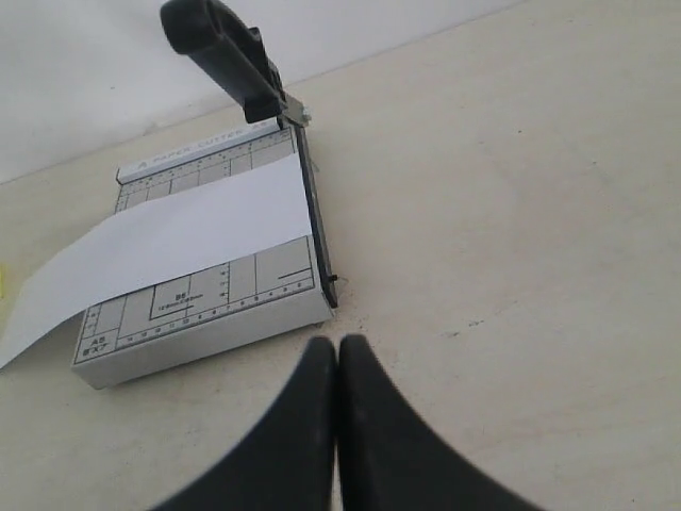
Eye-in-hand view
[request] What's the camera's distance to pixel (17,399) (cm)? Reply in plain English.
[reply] Roughly 40.0 cm from the viewpoint.
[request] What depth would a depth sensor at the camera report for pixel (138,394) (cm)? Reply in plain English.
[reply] 36.9 cm from the camera.
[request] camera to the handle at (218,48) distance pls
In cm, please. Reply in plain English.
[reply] The camera is 19.5 cm from the handle at (218,48).
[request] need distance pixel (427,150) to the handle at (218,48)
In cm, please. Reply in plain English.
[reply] 29.1 cm or so.
